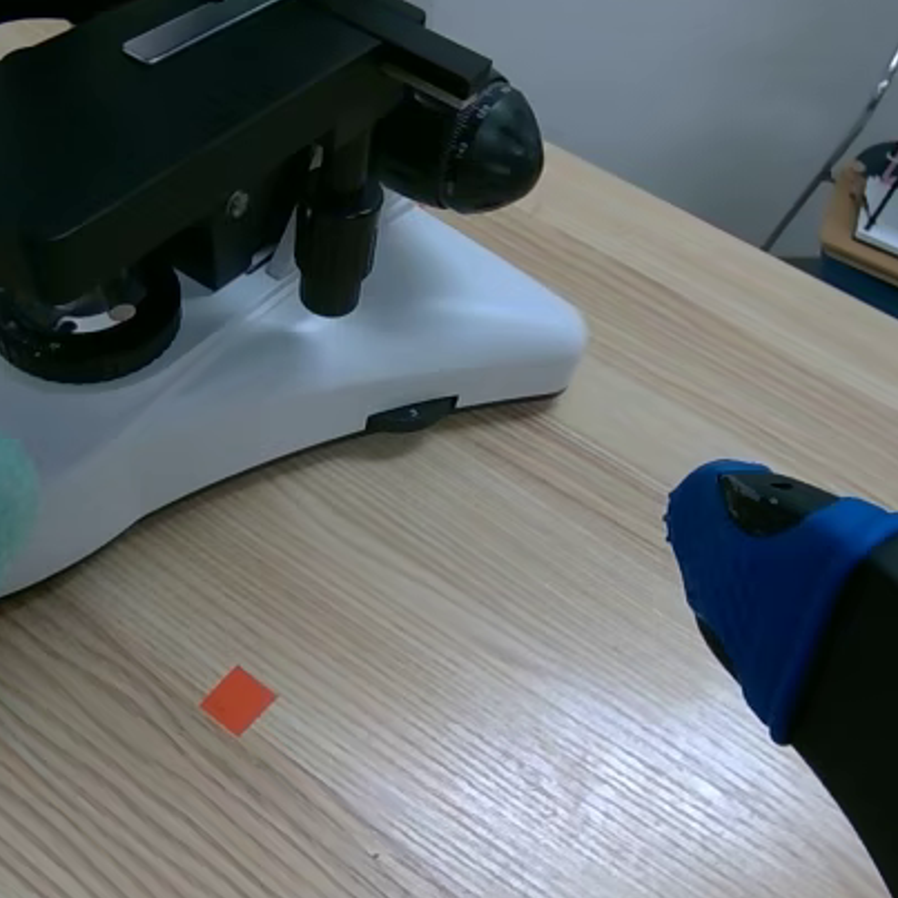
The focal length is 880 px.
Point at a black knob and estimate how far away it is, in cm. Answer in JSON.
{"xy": [475, 157], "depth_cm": 27.4}
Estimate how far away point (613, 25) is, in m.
1.259
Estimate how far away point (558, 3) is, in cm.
124.5
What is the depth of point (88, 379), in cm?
28.8
